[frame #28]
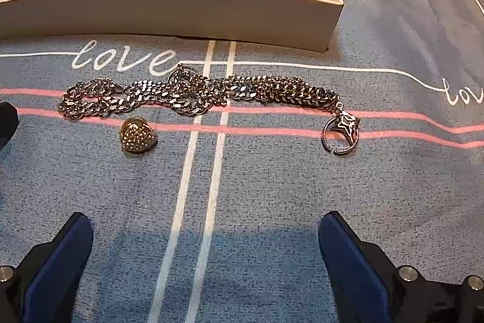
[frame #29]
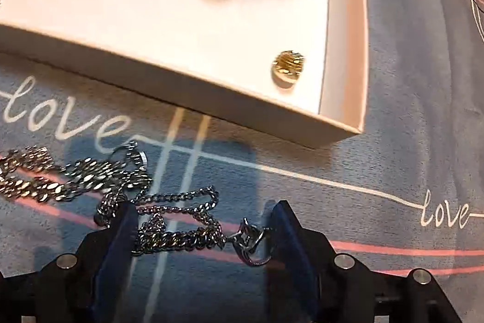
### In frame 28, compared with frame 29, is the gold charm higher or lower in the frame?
lower

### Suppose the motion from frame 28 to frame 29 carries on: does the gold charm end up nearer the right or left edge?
right

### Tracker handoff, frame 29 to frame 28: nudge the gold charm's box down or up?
down

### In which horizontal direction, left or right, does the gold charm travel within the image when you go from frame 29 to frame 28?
left

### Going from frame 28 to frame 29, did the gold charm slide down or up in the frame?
up

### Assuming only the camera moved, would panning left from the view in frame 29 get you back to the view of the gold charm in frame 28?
no

